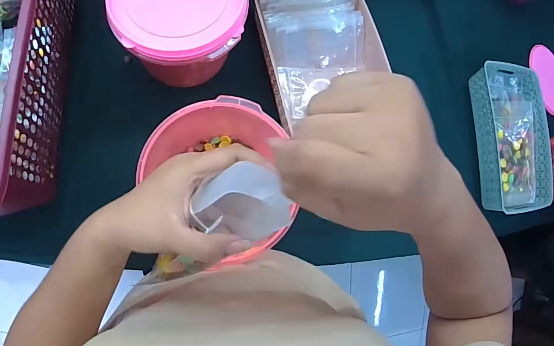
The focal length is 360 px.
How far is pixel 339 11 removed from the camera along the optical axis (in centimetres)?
64.3

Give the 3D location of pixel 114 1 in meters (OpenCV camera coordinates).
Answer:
(-0.220, -0.246, 0.425)

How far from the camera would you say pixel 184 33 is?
0.445 metres

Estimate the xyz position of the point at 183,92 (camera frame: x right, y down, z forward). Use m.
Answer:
(-0.183, -0.160, 0.680)

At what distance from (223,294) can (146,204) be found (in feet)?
0.507

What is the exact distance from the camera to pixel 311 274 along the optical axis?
46.4cm

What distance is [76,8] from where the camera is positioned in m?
0.578

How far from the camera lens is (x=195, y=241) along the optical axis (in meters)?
0.232

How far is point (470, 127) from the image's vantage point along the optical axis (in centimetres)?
75.4

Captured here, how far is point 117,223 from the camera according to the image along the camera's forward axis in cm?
24.4

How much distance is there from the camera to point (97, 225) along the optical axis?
0.249 meters

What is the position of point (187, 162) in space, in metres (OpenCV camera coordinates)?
(-0.065, -0.008, 0.252)

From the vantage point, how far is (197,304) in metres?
0.317
